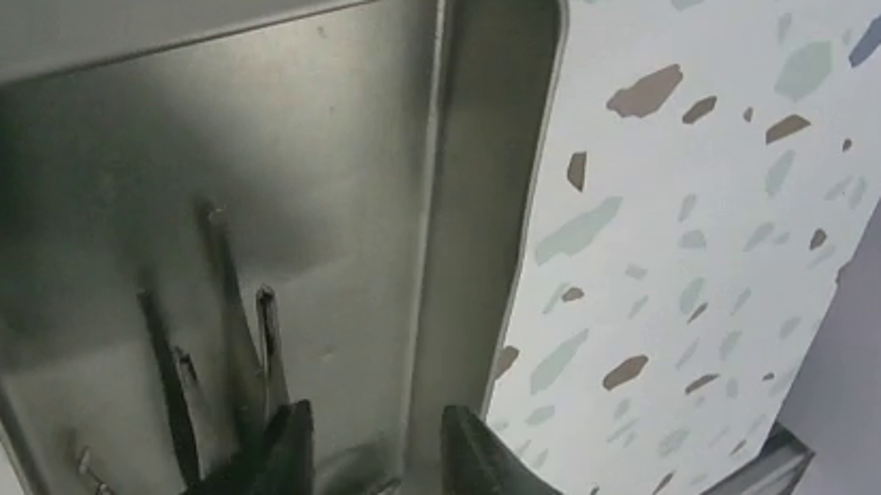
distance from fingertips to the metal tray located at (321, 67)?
approximately 62 mm
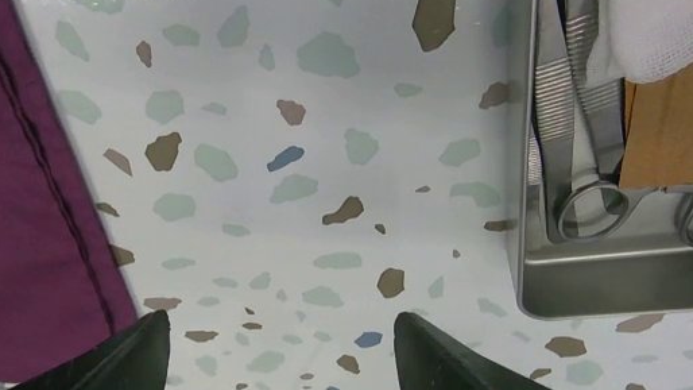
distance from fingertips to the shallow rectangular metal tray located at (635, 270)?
approximately 152 mm
